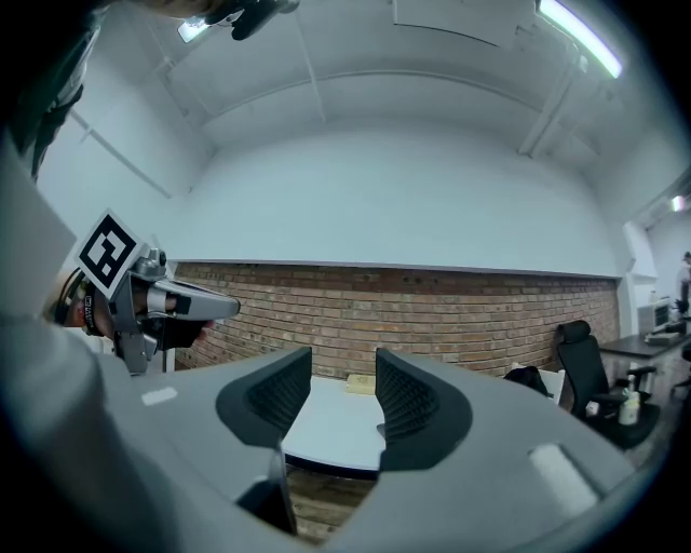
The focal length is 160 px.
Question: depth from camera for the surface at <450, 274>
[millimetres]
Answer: Around 930 mm.

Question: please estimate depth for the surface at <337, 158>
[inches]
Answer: Around 45.9 in.

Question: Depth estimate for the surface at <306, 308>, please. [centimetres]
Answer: Around 101.4 cm.

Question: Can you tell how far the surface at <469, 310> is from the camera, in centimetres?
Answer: Around 84.9 cm.

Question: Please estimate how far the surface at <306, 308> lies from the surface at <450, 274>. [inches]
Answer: Around 37.3 in.

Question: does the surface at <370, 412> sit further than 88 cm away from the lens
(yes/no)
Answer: No.

